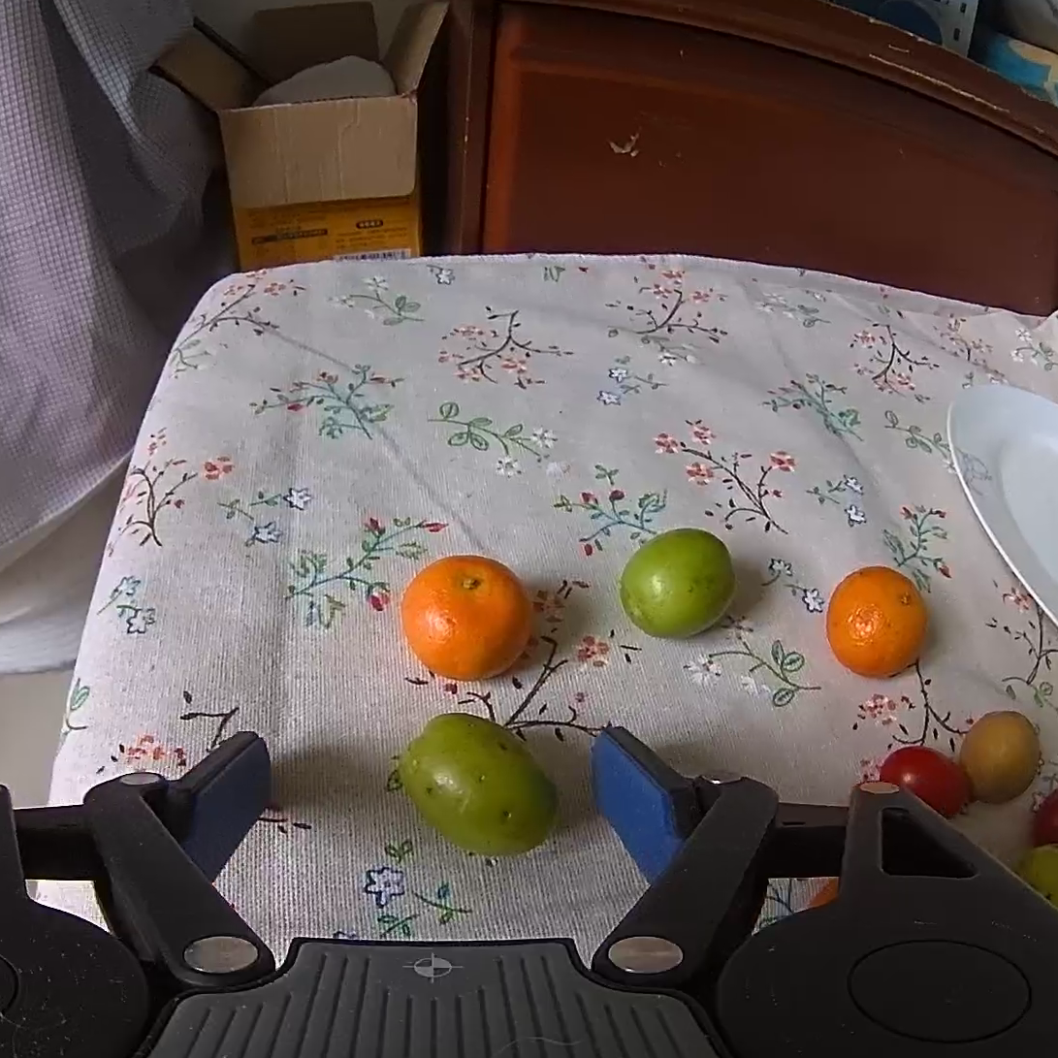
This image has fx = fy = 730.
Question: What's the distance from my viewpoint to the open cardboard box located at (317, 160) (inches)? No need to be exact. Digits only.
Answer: 16

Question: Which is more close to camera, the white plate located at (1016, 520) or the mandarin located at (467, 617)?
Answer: mandarin

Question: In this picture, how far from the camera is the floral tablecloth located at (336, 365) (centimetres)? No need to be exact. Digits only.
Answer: 28

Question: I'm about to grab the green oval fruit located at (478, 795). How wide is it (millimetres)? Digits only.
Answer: 35

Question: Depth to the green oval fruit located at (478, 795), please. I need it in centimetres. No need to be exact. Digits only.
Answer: 14

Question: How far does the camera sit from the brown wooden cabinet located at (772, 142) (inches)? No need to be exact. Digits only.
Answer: 11

